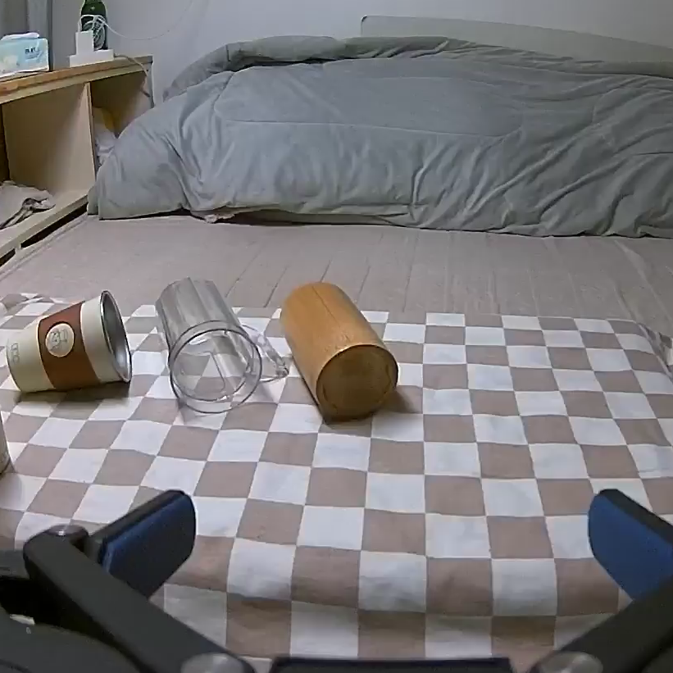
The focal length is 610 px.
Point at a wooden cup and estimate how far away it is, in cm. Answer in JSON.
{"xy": [349, 371], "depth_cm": 47.1}
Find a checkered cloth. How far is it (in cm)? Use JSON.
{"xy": [426, 527], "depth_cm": 38.3}
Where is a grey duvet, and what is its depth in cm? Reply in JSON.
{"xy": [408, 131], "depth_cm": 117.6}
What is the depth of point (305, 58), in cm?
134.0
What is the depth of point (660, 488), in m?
0.410
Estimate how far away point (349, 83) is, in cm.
125.4
